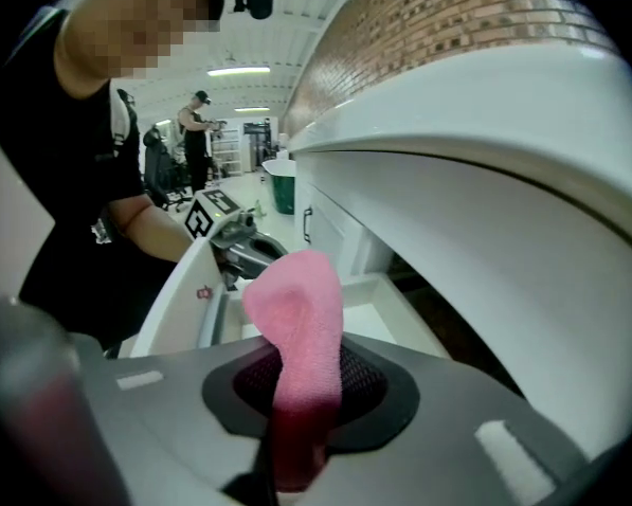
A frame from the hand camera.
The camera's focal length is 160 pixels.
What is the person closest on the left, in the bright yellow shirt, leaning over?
The shirt is black, not yellow.
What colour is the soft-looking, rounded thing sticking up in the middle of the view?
Pink
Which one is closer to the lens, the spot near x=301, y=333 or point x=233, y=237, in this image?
The spot near x=301, y=333.
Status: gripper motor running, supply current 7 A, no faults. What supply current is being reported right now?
7 A
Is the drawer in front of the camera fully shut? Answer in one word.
No
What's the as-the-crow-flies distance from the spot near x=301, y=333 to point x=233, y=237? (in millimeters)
197 millimetres.
